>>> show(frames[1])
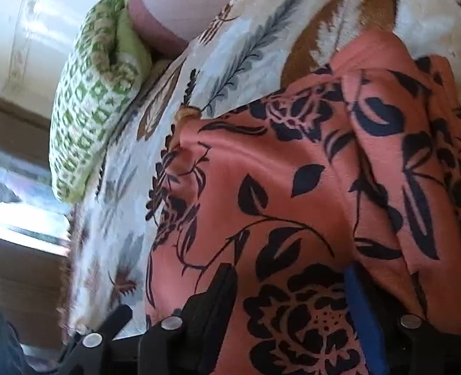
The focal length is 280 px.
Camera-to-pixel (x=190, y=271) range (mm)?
Approx. 152mm.

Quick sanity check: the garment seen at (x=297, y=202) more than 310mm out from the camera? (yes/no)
No.

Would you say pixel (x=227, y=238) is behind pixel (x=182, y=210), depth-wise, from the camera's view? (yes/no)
No.

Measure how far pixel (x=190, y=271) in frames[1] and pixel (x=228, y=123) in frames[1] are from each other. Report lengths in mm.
Approx. 99mm.

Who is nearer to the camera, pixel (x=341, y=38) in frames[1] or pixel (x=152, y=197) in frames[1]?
Pixel (x=341, y=38) in frames[1].

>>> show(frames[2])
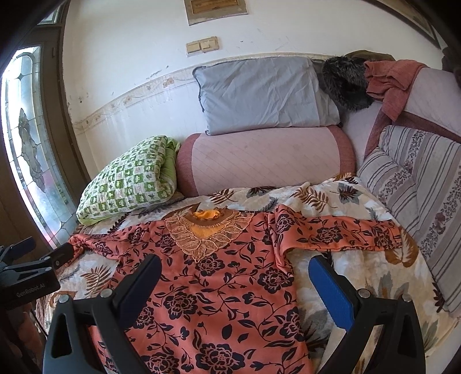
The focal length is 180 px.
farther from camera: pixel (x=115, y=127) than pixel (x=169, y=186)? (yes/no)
Yes.

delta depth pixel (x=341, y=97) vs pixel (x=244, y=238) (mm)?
Approx. 156mm.

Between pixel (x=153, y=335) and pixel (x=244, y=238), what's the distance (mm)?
Approx. 334mm.

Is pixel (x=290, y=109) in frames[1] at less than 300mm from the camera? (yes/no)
Yes.

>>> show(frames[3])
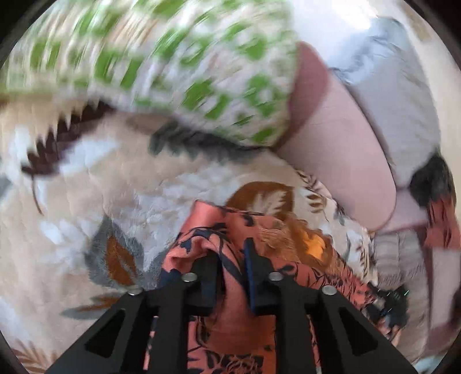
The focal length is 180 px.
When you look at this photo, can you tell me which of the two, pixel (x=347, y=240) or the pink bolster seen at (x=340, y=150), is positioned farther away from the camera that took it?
Pixel (x=347, y=240).

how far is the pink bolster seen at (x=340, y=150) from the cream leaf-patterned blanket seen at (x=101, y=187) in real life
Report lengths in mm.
Approx. 445mm.

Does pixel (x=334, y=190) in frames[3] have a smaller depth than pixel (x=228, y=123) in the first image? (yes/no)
No.

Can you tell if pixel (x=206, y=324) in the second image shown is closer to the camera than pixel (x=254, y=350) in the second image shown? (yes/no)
No.

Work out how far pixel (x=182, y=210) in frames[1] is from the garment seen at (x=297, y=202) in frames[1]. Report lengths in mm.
Approx. 105mm.

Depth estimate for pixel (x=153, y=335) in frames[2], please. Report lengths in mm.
Approx. 249mm.

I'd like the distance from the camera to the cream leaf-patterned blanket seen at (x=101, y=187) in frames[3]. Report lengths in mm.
Approx. 138mm.

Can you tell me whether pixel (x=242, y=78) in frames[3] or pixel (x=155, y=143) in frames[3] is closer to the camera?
Pixel (x=242, y=78) in frames[3].

